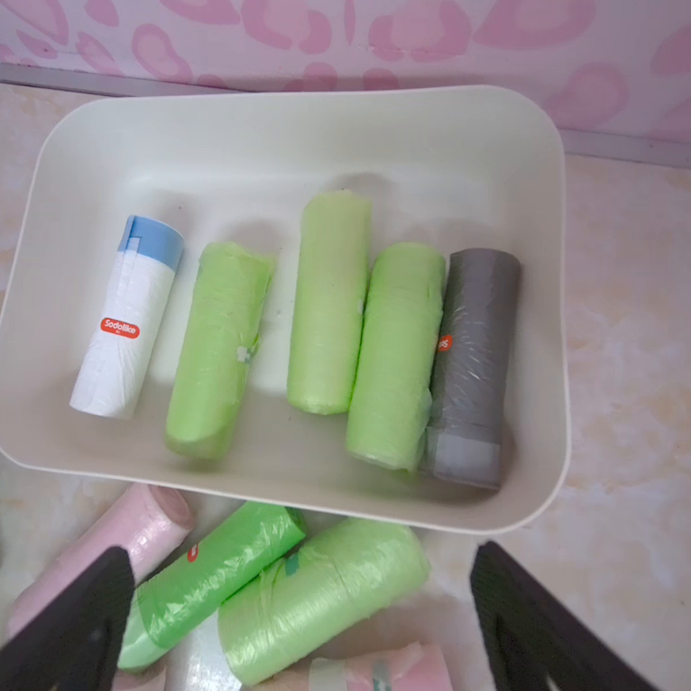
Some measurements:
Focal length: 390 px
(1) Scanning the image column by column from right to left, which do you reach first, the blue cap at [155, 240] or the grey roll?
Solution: the grey roll
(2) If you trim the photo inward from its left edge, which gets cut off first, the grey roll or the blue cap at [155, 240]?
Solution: the blue cap
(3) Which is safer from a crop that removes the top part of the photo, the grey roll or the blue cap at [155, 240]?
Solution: the grey roll
